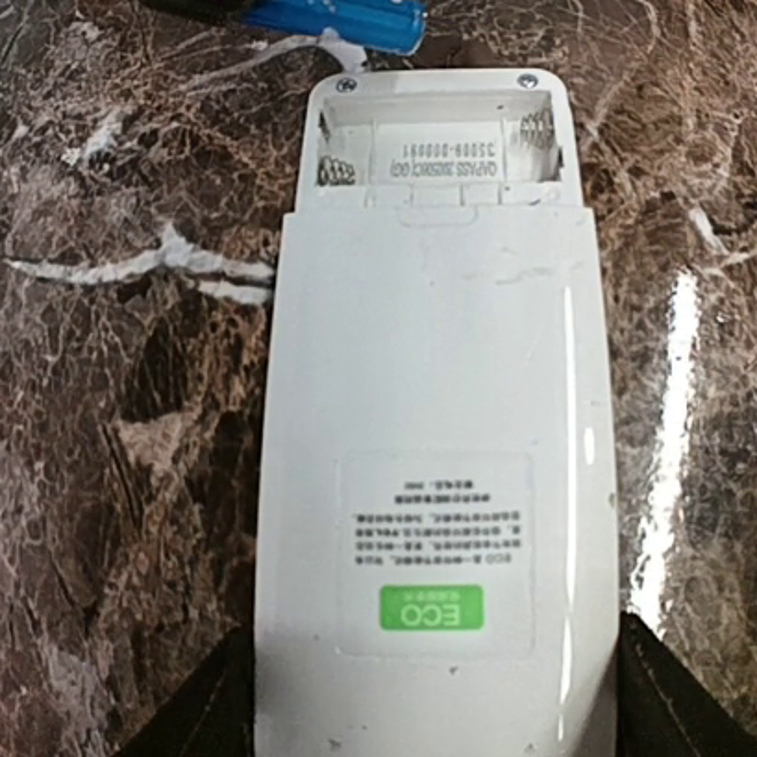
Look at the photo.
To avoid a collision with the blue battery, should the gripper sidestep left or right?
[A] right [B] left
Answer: [A]
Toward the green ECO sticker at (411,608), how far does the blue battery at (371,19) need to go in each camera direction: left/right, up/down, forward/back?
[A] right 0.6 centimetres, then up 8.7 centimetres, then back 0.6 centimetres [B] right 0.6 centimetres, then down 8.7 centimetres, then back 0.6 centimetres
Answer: [B]
